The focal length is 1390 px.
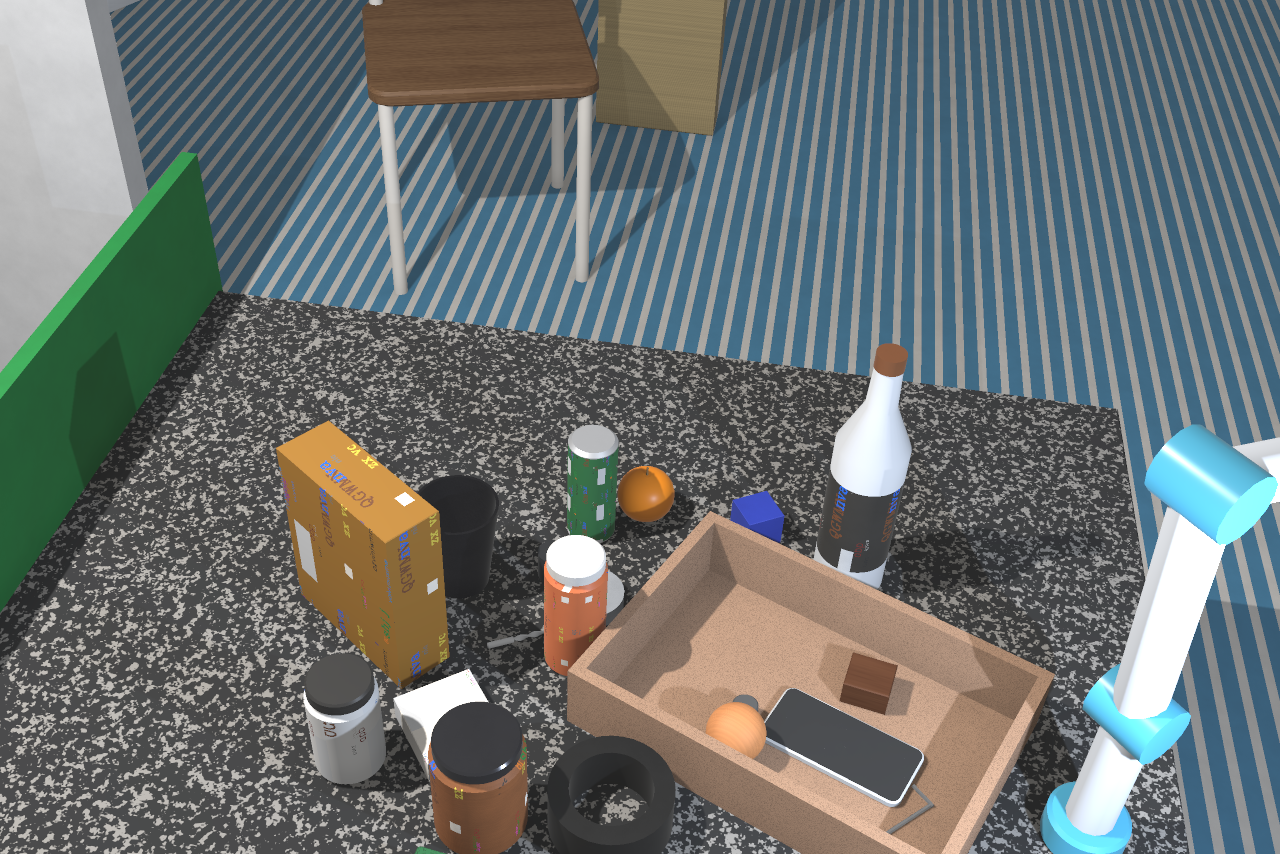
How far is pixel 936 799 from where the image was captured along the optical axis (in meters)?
1.285

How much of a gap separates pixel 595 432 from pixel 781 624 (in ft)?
0.912

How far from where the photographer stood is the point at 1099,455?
166.7cm

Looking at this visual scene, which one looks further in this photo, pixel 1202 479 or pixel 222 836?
pixel 222 836

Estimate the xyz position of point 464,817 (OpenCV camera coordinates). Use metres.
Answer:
(-0.149, 0.332, 1.177)

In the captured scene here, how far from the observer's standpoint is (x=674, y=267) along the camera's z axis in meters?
2.995

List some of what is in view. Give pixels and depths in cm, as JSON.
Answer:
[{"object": "cup", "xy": [464, 514], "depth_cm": 146.0}, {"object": "phone", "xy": [843, 747], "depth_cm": 131.5}]

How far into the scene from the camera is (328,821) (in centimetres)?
124.3

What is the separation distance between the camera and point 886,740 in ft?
4.341

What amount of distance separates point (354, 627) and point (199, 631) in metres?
0.165

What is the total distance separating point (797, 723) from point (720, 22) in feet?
7.440

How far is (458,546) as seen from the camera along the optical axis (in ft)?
4.542

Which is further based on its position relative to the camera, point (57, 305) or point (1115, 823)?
point (57, 305)

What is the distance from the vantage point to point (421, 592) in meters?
1.300

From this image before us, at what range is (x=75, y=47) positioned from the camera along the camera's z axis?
6.901ft

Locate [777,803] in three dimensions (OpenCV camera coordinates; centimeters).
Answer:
(12.1, 33.1, 121.8)

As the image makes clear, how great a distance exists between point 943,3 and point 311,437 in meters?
3.275
